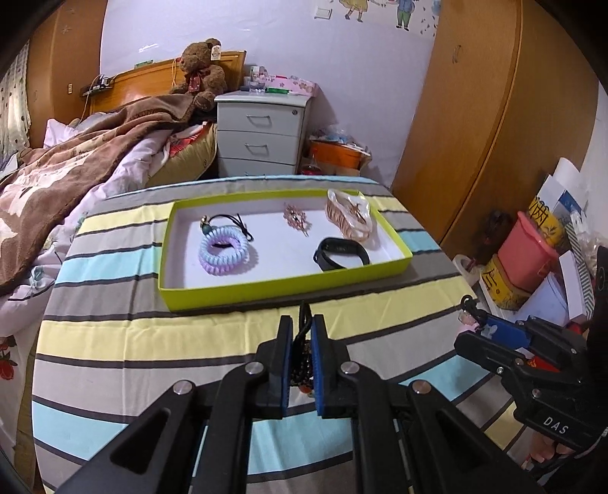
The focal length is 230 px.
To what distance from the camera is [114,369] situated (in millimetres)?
145

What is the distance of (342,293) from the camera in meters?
0.248

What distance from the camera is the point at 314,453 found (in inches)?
5.26

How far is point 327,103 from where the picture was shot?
1.142m

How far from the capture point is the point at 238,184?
378mm

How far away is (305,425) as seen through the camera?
151mm

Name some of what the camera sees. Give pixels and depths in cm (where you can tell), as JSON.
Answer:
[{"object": "teddy bear", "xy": [198, 72], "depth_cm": 80.0}, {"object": "black band", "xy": [341, 249]}, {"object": "grey nightstand", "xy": [262, 133], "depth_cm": 90.2}, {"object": "lime-green tray", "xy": [266, 291], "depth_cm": 21.6}, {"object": "dark beaded bracelet", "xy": [301, 367]}, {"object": "striped sheet", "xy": [114, 342], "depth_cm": 16.2}]

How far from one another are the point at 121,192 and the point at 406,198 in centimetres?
128.2

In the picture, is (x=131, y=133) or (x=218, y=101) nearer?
(x=131, y=133)

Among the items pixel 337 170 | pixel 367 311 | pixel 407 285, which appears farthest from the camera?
pixel 337 170

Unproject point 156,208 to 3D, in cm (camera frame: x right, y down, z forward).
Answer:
(-22.3, -8.3, 30.6)

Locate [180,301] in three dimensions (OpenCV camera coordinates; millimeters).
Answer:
(-110, 36, 192)

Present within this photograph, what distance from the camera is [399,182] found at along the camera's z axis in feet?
4.241

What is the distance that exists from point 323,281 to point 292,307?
0.133 ft

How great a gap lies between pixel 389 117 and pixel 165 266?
4.790 ft

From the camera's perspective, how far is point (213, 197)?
287 mm

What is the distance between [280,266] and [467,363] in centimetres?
24.7

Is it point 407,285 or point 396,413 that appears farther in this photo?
point 407,285
